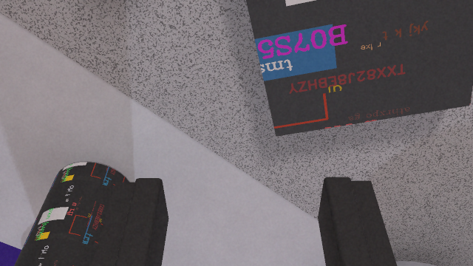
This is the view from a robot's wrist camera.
- forward end effector travel left to the can: 0.115 m
- viewer distance to the spot at pixel (299,71): 0.281 m
- approach-axis distance from the jaw tips to the spot at pixel (32,173): 0.177 m
- the can left-right relation to gripper: left
